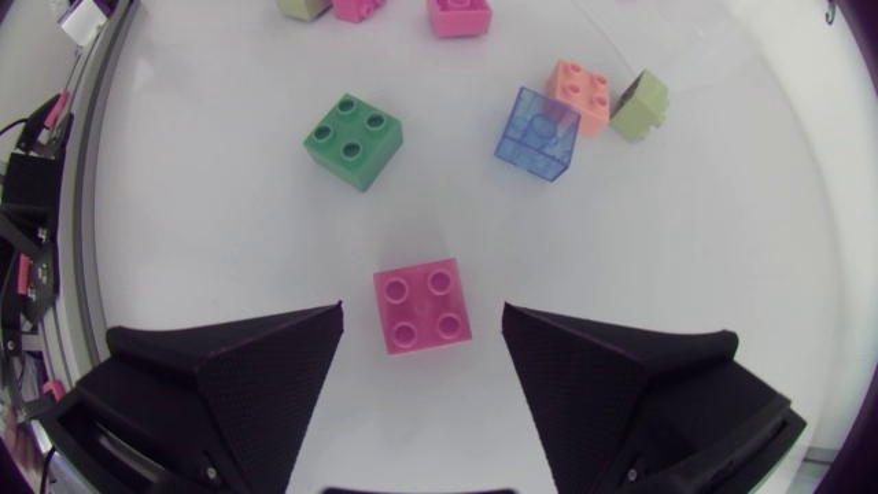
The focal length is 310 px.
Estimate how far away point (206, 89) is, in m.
0.153
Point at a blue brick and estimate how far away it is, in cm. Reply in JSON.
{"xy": [538, 142], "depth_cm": 12.3}
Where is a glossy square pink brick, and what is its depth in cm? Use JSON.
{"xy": [419, 292], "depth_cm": 11.4}
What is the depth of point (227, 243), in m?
0.132
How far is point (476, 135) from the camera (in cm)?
14.7
